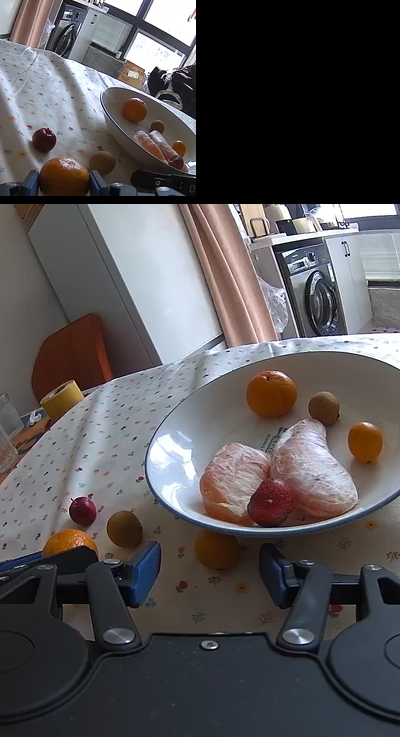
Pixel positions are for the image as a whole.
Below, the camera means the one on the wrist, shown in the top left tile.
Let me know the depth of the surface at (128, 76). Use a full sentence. The range from the camera to the surface at (128, 76) is 2.49 m.
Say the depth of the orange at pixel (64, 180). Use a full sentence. The orange at pixel (64, 180) has a depth from the camera of 0.12 m.
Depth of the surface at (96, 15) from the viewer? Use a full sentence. In this image, the depth of the surface at (96, 15) is roughly 2.39 m.
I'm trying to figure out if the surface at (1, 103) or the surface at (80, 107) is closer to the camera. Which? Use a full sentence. Of the surface at (1, 103) and the surface at (80, 107), the one in front from the camera's view is the surface at (1, 103).
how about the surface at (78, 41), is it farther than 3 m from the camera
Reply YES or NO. NO
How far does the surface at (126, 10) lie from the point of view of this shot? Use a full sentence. Looking through the camera, the surface at (126, 10) is about 2.69 m away.
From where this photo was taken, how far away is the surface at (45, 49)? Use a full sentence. Along the camera's viewing axis, the surface at (45, 49) is 1.61 m out.
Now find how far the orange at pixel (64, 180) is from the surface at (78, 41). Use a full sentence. In the real scene, the surface at (78, 41) and the orange at pixel (64, 180) are separated by 2.27 m, point to point.
